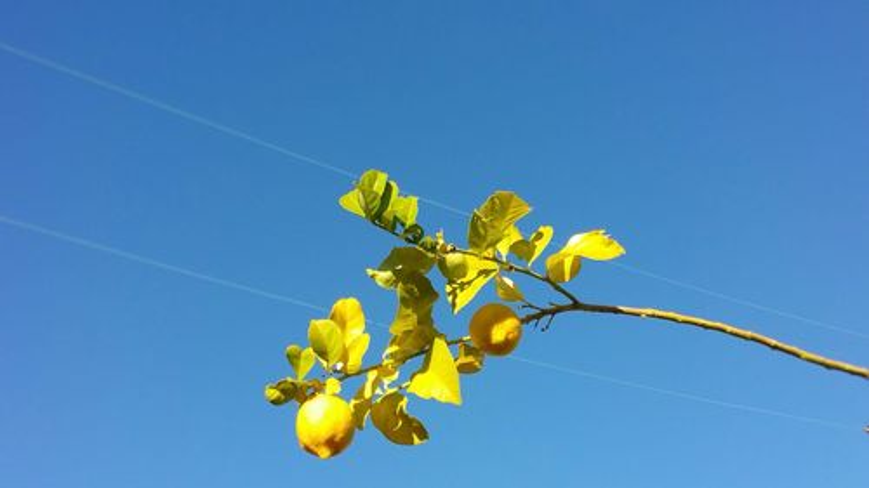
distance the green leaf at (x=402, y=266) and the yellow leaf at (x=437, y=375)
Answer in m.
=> About 0.13 m apart.
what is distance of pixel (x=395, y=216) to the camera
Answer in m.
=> Maybe 1.40 m.
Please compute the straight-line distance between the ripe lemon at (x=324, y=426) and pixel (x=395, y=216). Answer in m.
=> Roughly 0.26 m.
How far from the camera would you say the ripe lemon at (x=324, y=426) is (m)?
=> It's 1.38 m away.
